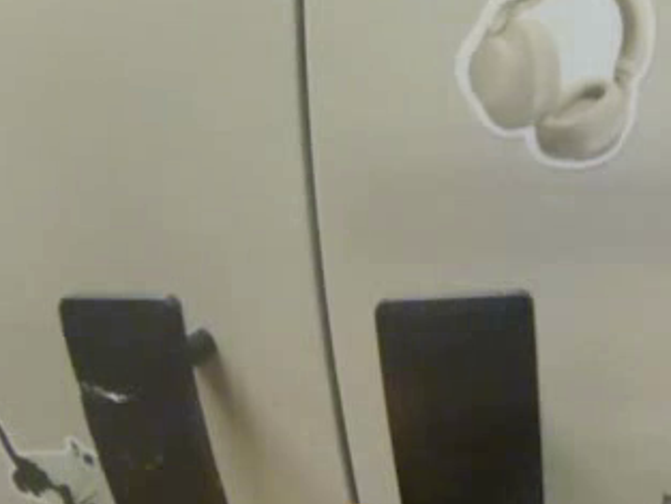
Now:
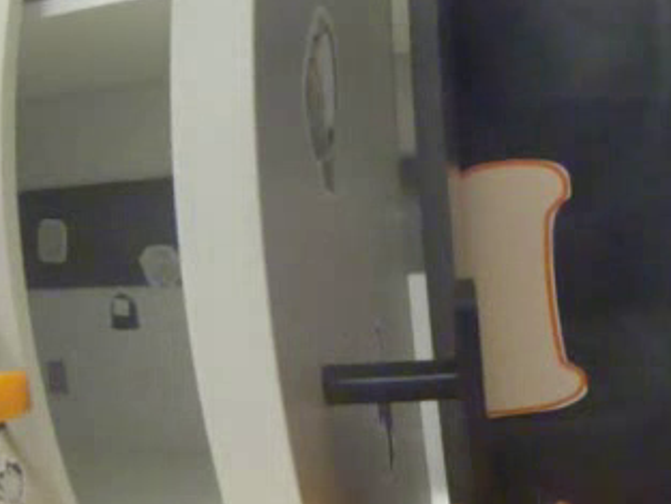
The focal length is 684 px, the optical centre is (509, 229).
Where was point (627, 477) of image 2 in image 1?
out of view
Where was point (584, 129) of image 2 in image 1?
out of view
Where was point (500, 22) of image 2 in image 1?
out of view
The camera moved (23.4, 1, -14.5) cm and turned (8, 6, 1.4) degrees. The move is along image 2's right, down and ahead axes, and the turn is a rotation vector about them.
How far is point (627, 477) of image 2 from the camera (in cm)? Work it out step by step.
In image 1: out of view, so can't triangulate
Depth ≈ 77.8 cm
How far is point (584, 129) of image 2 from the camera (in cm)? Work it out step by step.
In image 1: out of view, so can't triangulate
Depth ≈ 70.7 cm
